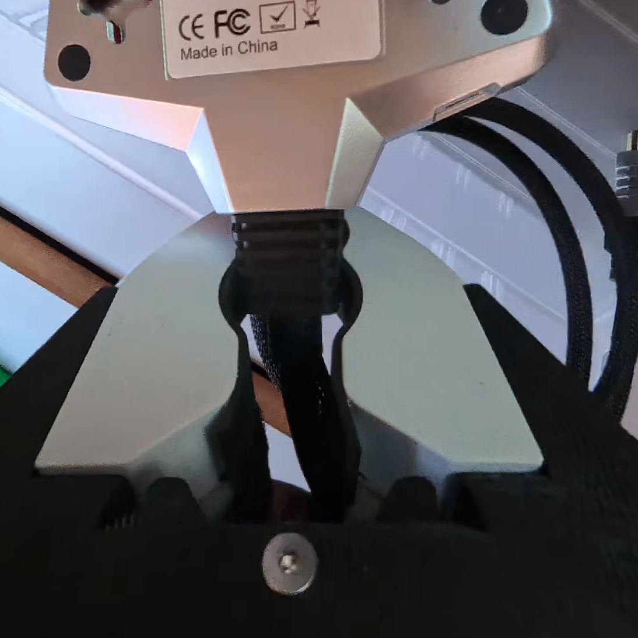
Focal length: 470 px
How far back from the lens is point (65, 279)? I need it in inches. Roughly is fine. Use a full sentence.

The distance from the camera to point (65, 279) is 13 inches.

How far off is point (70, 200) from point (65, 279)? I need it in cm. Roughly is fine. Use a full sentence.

A string stretched from point (65, 279) to point (70, 200) would measure 6 centimeters.

